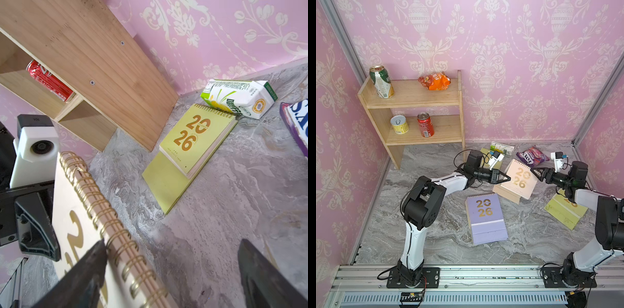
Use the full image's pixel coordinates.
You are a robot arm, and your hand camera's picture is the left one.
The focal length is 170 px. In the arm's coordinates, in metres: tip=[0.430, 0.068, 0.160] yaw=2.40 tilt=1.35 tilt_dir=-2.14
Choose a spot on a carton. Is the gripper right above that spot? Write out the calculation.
Carton: at (241, 99)
Going straight down, the gripper lands at: (262, 297)
Error right in the picture ≈ 0.070 m, ignoring height (the point only appears left of the landing spot because of the viewpoint)
Error up in the picture ≈ 0.224 m
Picture right, in the arm's axes = (cos(yaw), sin(yaw)) = (cos(2.40), sin(2.40)) = (-0.737, 0.675)
Picture up, in the arm's axes = (-sin(yaw), cos(yaw)) = (-0.675, -0.737)
Move = error right * picture right + error up * picture up = 0.070 * (-0.737, 0.675) + 0.224 * (-0.675, -0.737) = (-0.203, -0.118) m
New position = tip + move = (0.430, 0.068) + (-0.203, -0.118) = (0.227, -0.050) m
Distance to move = sqrt((-0.203)^2 + (-0.118)^2) = 0.235 m
Lined up (within 0.02 m)? 0.235 >= 0.02, so no
